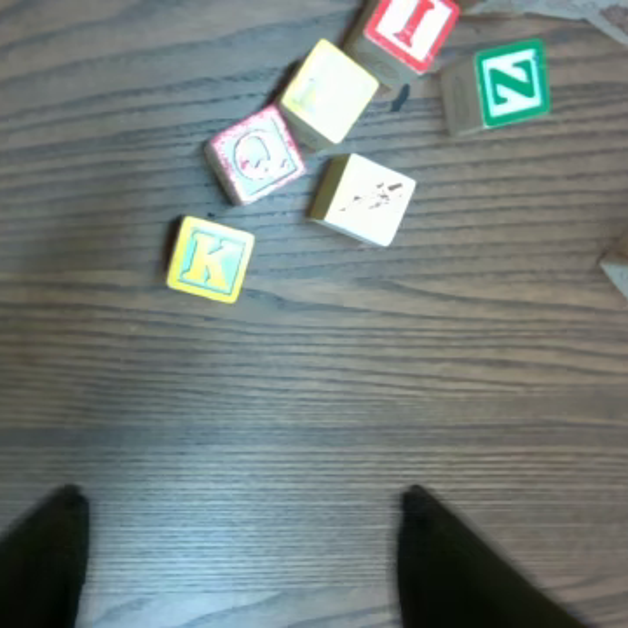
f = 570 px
Q1. Sweeping the whitish block located at x=365, y=192 closer to the yellow block located at x=215, y=246: fingers go on which side of the whitish block located at x=365, y=192, right or left, in the camera view?
A1. right

Q2. Left or right: which direction should I push the yellow block located at x=215, y=246 to close its gap with the photo's centre line?
A2. right

